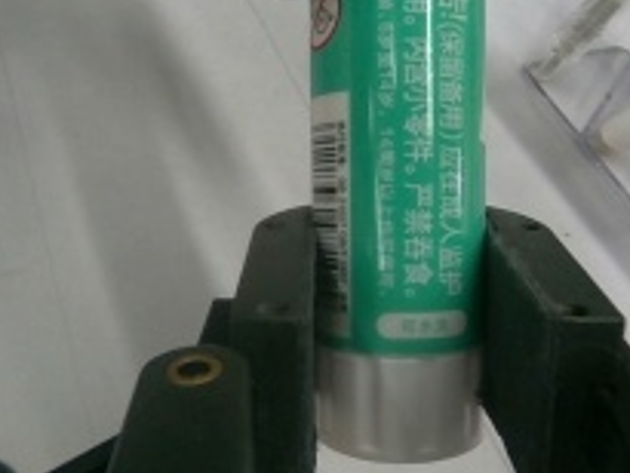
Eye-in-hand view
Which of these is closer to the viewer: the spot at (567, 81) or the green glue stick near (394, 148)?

It's the green glue stick near (394, 148).

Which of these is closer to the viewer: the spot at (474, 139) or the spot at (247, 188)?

It's the spot at (474, 139).

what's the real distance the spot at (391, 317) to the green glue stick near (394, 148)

Looks like 0.8 inches.

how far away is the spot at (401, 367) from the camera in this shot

I'd estimate 3.1 inches.

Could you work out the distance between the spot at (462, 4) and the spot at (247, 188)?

roughly 5.4 inches

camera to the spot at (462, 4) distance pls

3.0 inches from the camera.

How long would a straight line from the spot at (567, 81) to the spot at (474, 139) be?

approx 7.3 inches

